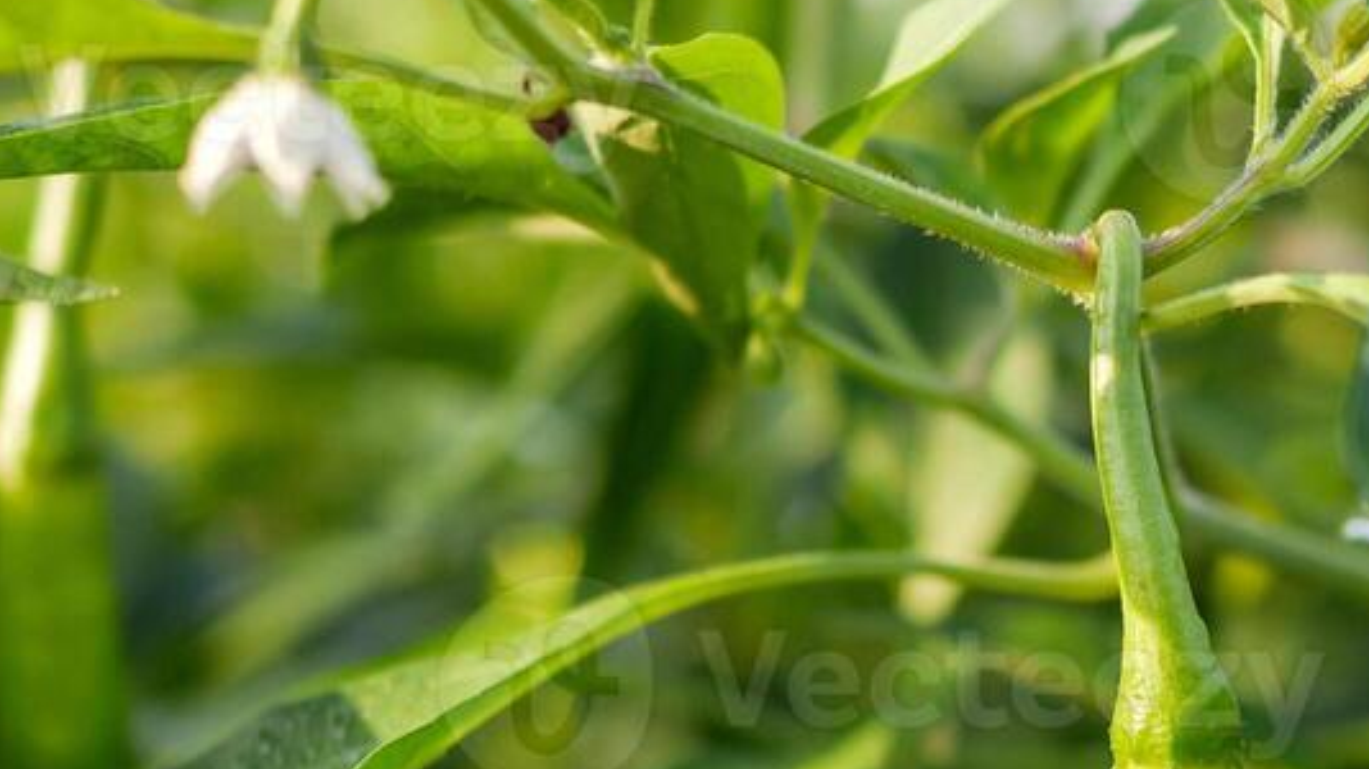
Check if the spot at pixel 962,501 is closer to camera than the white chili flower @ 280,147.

No

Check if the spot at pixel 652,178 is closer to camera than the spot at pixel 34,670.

Yes

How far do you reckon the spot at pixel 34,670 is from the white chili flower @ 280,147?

12.1 centimetres

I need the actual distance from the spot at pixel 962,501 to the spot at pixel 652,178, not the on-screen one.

8.5 centimetres

